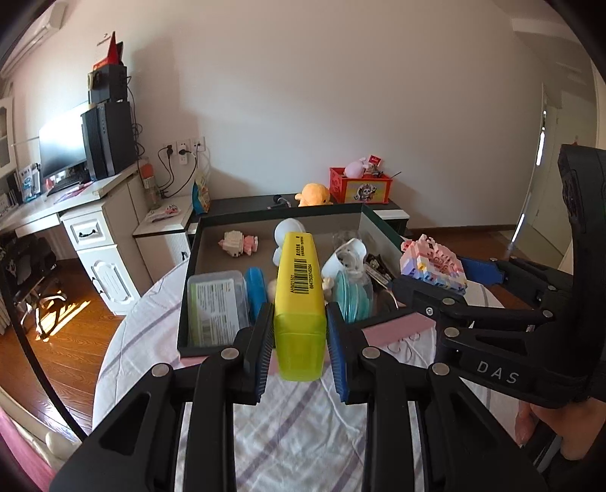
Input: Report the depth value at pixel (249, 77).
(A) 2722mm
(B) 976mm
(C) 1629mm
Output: (B) 976mm
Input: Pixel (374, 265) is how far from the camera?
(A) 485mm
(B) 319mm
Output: (B) 319mm
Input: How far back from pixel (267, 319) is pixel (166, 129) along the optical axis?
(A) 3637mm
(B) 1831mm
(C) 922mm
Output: (C) 922mm
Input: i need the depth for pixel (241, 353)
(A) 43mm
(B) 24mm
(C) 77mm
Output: (C) 77mm
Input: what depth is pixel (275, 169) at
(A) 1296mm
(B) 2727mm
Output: (A) 1296mm
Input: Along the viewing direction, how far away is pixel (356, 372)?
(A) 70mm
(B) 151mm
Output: (A) 70mm
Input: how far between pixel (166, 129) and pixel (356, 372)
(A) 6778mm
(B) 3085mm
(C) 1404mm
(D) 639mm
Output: (C) 1404mm
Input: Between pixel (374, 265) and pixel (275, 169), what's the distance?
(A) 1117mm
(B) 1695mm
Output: (A) 1117mm
